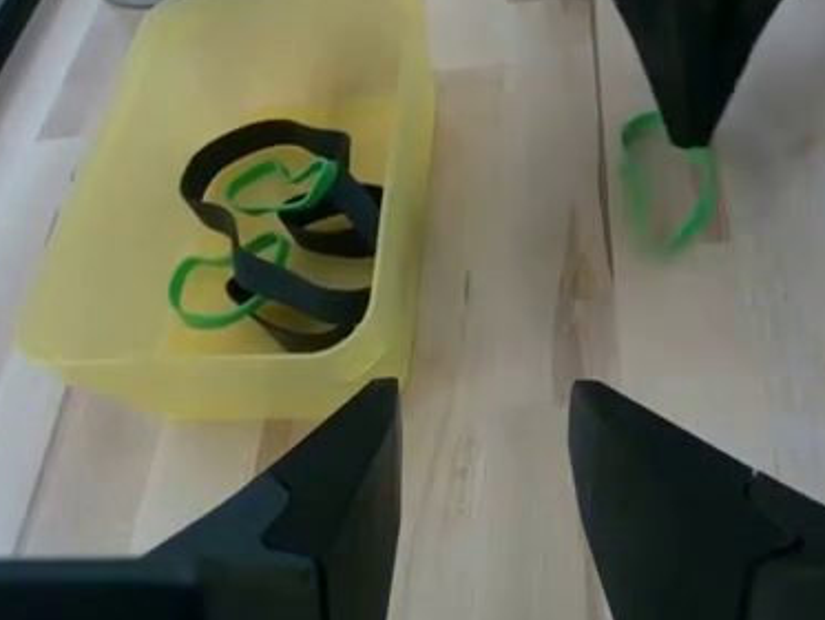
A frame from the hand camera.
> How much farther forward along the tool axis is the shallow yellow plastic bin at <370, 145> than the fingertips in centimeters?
24.0 centimeters
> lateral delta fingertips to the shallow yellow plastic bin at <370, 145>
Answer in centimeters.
3.5 centimeters to the left
